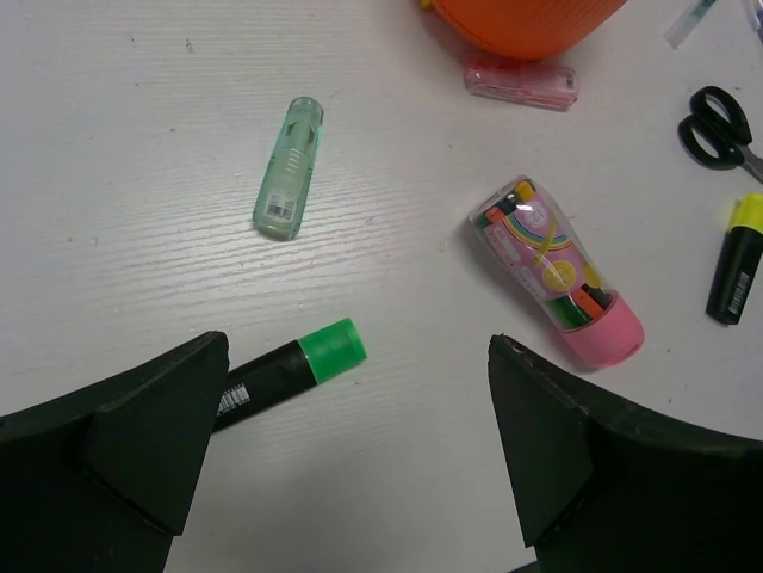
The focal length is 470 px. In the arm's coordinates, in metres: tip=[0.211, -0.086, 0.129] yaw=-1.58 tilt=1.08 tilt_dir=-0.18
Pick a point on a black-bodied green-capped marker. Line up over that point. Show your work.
Black-bodied green-capped marker: pixel (277, 376)
Going straight down, the gripper lands at: (305, 354)
Error right in the image ≈ -0.015 m
Error up in the image ≈ -0.012 m
Image right, in the arm's axes = (cos(yaw), sin(yaw)) = (cos(-1.58), sin(-1.58)) = (-0.009, -1.000)
Image up, in the arm's axes = (-sin(yaw), cos(yaw)) = (1.000, -0.009)
Move = error right * image right + error up * image up = -0.015 * (-0.009, -1.000) + (-0.012) * (1.000, -0.009) = (-0.012, 0.015) m
Target = tip + move = (0.211, -0.086) + (-0.012, 0.015) = (0.199, -0.071) m
Distance to move = sqrt((-0.012)^2 + 0.015^2) = 0.019 m
Already lined up (within 0.02 m)? 0.019 < 0.02, so yes
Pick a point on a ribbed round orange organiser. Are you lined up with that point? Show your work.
Ribbed round orange organiser: pixel (513, 29)
Going straight down, the gripper lands at: (305, 354)
Error right in the image ≈ 0.113 m
Error up in the image ≈ 0.192 m
Image right, in the arm's axes = (cos(yaw), sin(yaw)) = (cos(-1.58), sin(-1.58)) = (-0.009, -1.000)
Image up, in the arm's axes = (-sin(yaw), cos(yaw)) = (1.000, -0.009)
Move = error right * image right + error up * image up = 0.113 * (-0.009, -1.000) + 0.192 * (1.000, -0.009) = (0.191, -0.115) m
Target = tip + move = (0.211, -0.086) + (0.191, -0.115) = (0.402, -0.201) m
Distance to move = sqrt(0.191^2 + (-0.115)^2) = 0.223 m
Lined up (within 0.02 m)? 0.223 >= 0.02, so no
